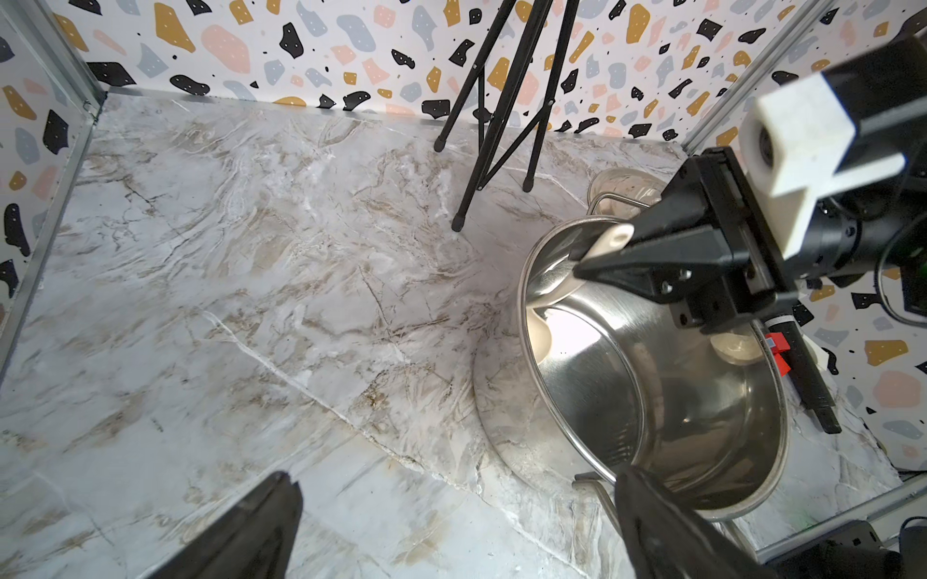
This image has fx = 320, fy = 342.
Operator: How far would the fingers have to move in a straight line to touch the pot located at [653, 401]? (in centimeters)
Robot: approximately 42.6 centimeters
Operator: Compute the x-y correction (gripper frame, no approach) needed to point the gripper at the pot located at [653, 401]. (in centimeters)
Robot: right: 25.7 centimeters, down: 21.5 centimeters
